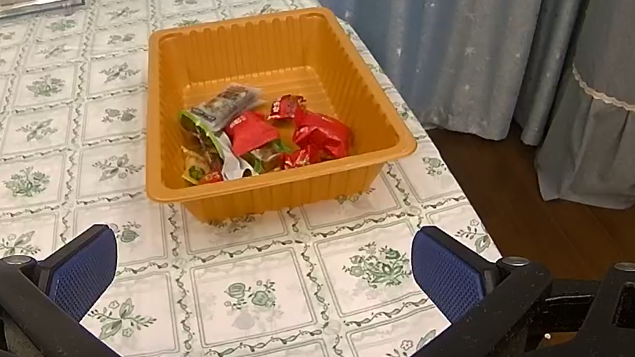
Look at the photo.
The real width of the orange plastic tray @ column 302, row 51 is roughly 213 millimetres.
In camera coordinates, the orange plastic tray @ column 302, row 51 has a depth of 608 millimetres.
